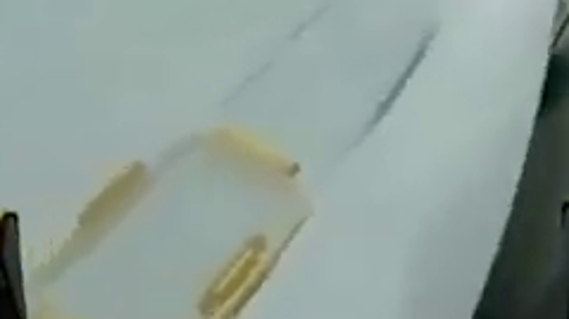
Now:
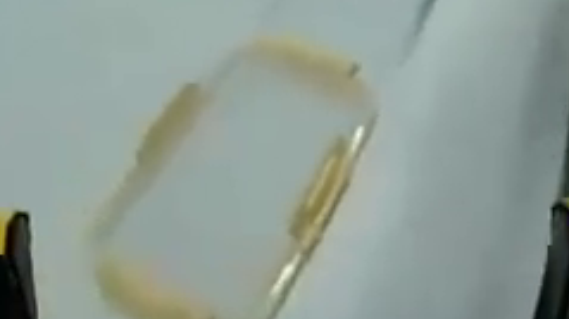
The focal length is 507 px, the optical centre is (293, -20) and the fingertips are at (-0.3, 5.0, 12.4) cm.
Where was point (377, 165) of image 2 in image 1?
[300, 259]
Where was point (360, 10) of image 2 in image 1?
[316, 110]
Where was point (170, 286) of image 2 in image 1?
out of view
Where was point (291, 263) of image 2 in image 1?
out of view
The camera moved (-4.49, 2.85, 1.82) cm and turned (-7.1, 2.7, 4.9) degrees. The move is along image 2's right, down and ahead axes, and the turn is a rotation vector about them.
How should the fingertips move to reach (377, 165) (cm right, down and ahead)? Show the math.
Same point in image 1: (300, 259)
Lens distortion: large, but it mostly cancels out here
With the camera's turn undone = (300, 259) rotated by (7.1, -2.7, -4.9) degrees = (296, 181)
Disparity in x = 296 - 377 = -81 px
Pixels from centre = 296 - 293 = 3 px
Depth = (focal length * move right - pixels from centre * move ahead) / disparity = (507 * (-4.49) - 3 * 1.82) / (-81) = (-2276.43 - 5.46) / (-81) = -2281.89 / (-81) = 28.2 cm
Right of the camera ≈ 5.0 cm
Down from the camera ≈ 11.0 cm
From the fingertips = (right, down, depth) - fingertips = (5.0, 11.0, 28.2) - (-0.3, 5.0, 12.4) = (5.3, 6.0, 15.8) cm
Between the fingers? no
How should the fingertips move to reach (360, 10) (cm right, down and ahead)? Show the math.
Same point in image 1: (316, 110)
Lens distortion: small
With the camera's turn undone = (316, 110) rotated by (7.1, -2.7, -4.9) degrees = (300, 43)
Disparity in x = 300 - 360 = -60 px
Pixels from centre = 300 - 293 = 7 px
Depth = (focal length * move right - pixels from centre * move ahead) / disparity = (507 * (-4.49) - 7 * 1.82) / (-60) = (-2276.43 - 12.74) / (-60) = -2289.17 / (-60) = 38.2 cm
Right of the camera = (x - centre x) * depth / focal length = (360 - 293) * 38.2 / 507 = 5.0 cm
Down from the camera = (y - centre y) * depth / focal length = (10 - (-20)) * 38.2 / 507 = 2.3 cm
From the fingertips = (right, down, depth) - fingertips = (5.0, 2.3, 38.2) - (-0.3, 5.0, 12.4) = (5.3, -2.7, 25.8) cm
Between the fingers? no
